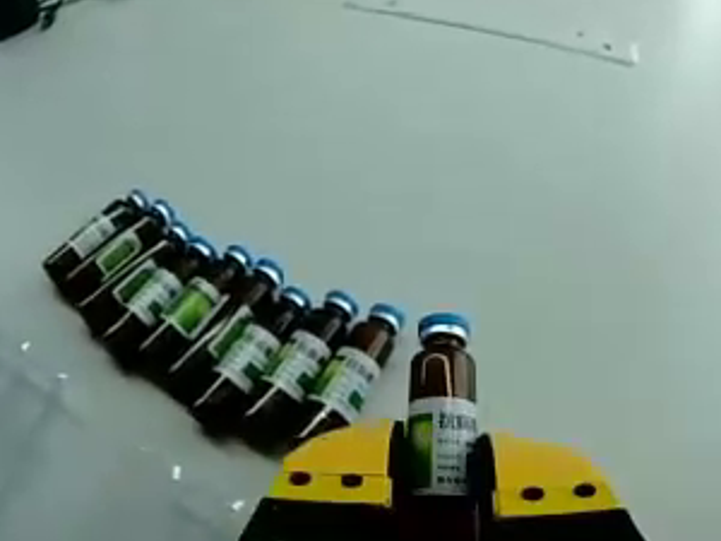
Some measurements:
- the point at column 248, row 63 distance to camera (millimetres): 388
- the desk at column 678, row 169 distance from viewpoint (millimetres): 284
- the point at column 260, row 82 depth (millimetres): 365
